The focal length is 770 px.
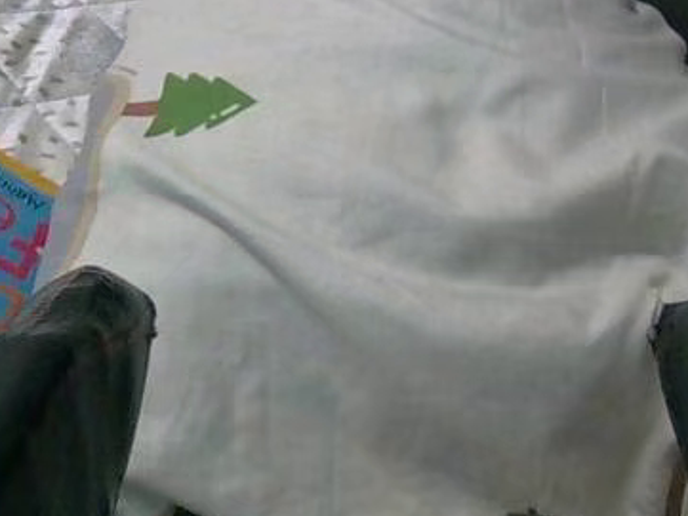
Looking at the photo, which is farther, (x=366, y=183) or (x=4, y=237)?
(x=4, y=237)

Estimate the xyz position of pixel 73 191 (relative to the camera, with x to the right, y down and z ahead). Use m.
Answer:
(-0.115, -0.028, 0.331)

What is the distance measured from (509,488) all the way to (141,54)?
26.0 centimetres

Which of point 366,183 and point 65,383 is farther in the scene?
point 366,183

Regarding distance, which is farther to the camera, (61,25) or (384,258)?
(61,25)

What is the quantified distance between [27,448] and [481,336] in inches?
8.88

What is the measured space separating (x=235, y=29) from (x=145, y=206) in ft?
0.350

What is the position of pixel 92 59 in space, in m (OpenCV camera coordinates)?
(-0.180, -0.141, 0.558)

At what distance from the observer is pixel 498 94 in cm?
31.6

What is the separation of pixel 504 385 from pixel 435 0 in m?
0.185

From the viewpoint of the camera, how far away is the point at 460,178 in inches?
11.59

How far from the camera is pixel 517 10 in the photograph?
0.363 metres

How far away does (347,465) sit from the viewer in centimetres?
28.7

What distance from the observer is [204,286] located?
29.0 centimetres

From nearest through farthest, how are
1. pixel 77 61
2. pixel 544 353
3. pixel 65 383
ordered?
1. pixel 65 383
2. pixel 544 353
3. pixel 77 61

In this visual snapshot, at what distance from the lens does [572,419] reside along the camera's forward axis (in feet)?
0.923

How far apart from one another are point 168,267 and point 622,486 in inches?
7.52

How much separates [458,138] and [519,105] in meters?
0.031

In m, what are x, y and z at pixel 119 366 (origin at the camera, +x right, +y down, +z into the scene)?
(-0.025, 0.012, 0.088)

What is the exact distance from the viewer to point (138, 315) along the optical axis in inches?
3.81

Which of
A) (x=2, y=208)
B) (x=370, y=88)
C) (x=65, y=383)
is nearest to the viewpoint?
(x=65, y=383)

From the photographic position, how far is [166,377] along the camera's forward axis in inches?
11.21

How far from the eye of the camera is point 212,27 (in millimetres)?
370
